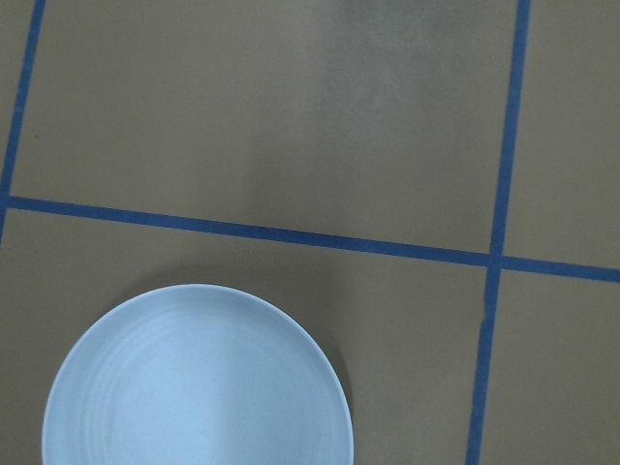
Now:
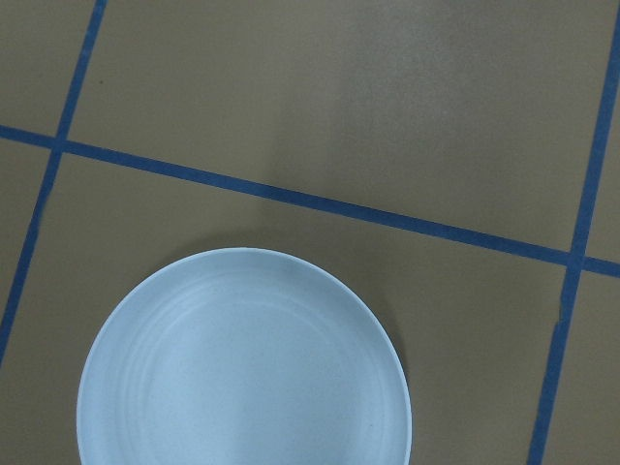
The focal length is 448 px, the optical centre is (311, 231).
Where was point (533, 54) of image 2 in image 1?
[438, 72]
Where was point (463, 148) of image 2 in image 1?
[382, 167]
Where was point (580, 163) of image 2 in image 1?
[491, 170]
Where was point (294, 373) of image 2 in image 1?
[247, 394]
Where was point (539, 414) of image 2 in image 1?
[474, 406]
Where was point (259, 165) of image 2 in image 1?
[194, 201]
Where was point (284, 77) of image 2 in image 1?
[209, 116]
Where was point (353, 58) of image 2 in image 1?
[272, 92]
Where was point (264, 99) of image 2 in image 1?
[193, 138]
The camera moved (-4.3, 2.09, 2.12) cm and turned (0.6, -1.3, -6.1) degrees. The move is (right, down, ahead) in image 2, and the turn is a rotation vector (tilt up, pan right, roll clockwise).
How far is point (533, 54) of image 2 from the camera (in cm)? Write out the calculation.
Same point in image 1: (438, 72)
Lens distortion: small
With the camera's turn undone = (438, 72) rotated by (-0.6, 1.3, 6.1) degrees = (465, 91)
Parallax in x = 465 - 533 = -68 px
Pixels from centre = 465 - 311 = 154 px
Depth = (focal length · move right - pixels from centre · move ahead) / parallax = (448 · (-4.3) - 154 · 2.12) / (-68) = (-1926.4 - 326.48) / (-68) = -2252.88 / (-68) = 33.1 cm
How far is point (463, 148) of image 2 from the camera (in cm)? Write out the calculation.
Same point in image 1: (382, 167)
Lens distortion: small
With the camera's turn undone = (382, 167) rotated by (-0.6, 1.3, 6.1) degrees = (399, 180)
Parallax in x = 399 - 463 = -64 px
Pixels from centre = 399 - 311 = 88 px
Depth = (focal length · move right - pixels from centre · move ahead) / parallax = (448 · (-4.3) - 88 · 2.12) / (-64) = (-1926.4 - 186.56) / (-64) = -2112.96 / (-64) = 33.0 cm
